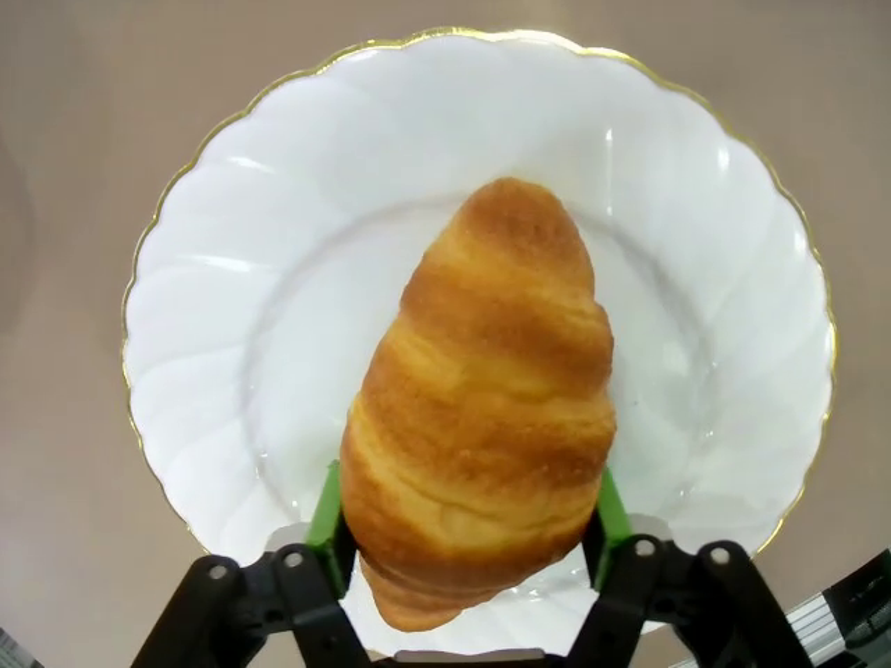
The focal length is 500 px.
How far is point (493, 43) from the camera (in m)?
0.094
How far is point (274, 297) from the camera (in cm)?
12.9
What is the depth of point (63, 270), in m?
0.141
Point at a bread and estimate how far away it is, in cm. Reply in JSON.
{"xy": [479, 404], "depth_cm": 9.4}
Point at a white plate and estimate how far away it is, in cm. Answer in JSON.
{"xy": [209, 279], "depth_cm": 12.5}
